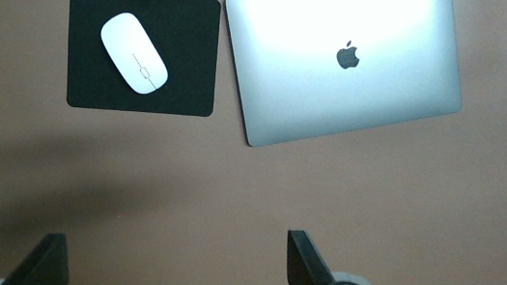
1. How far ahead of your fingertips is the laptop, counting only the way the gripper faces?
Approximately 35.5 cm
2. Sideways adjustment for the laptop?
21.4 cm to the right
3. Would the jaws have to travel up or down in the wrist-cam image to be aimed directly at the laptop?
Up
